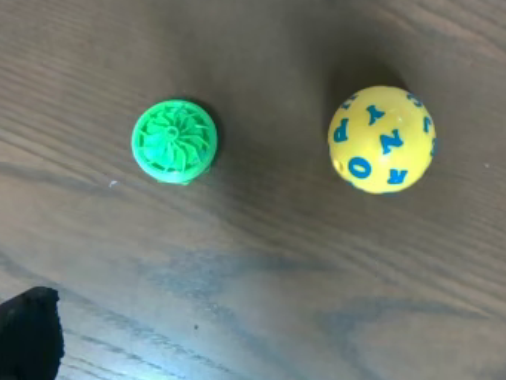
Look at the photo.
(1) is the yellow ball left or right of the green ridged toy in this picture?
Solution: right
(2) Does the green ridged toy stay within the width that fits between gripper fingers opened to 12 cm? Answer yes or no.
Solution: yes
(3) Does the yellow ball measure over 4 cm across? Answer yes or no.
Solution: yes
